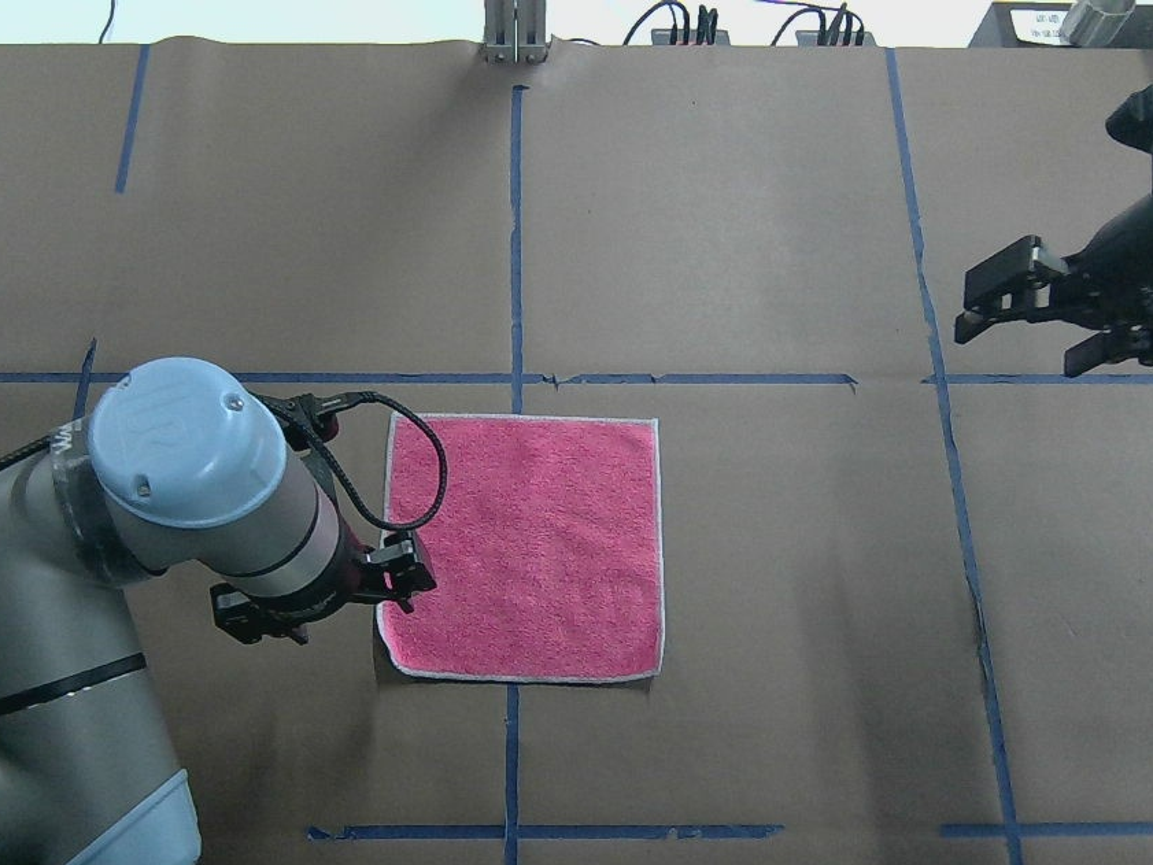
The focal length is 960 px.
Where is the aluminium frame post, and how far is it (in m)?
(514, 29), 0.989 m
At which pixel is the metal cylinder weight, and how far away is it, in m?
(1089, 23), 1.079 m
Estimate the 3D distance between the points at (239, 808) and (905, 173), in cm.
87.2
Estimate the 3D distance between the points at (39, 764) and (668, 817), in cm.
48.3
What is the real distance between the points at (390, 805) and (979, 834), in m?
0.467
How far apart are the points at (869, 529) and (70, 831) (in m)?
0.667
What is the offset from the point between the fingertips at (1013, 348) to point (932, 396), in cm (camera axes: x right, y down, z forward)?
1.7, 1.7, 18.6
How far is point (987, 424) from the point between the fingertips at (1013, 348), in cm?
19.4
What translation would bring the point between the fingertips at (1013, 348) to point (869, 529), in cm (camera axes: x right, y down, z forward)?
-5.7, 13.9, 14.2
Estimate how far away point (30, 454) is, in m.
0.455
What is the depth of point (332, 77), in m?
1.023
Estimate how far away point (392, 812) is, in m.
0.760
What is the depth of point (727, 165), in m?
0.983
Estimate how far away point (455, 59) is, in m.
1.025
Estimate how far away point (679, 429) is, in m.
0.883
